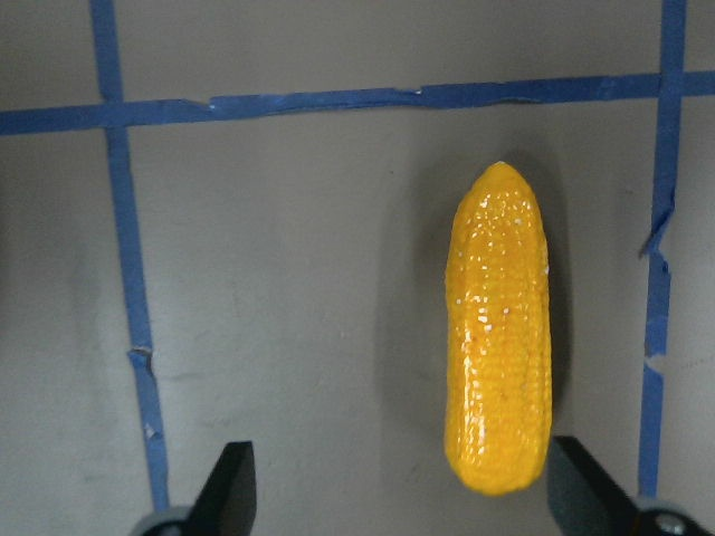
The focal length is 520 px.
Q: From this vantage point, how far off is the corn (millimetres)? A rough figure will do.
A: ~201 mm.
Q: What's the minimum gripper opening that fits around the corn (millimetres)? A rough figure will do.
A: ~38 mm.
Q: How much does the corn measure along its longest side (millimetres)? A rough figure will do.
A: ~132 mm.
